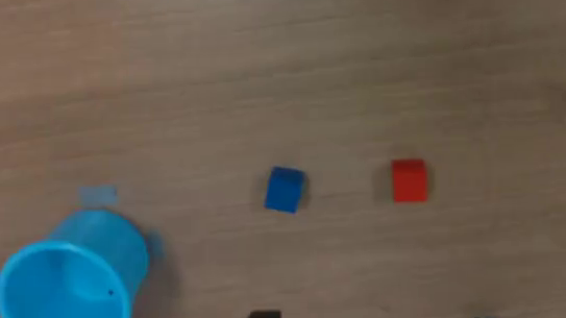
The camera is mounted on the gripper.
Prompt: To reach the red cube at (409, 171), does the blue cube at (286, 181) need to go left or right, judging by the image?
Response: Right

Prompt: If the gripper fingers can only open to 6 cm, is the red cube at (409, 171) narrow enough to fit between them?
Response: Yes

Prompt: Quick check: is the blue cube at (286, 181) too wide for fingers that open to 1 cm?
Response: Yes

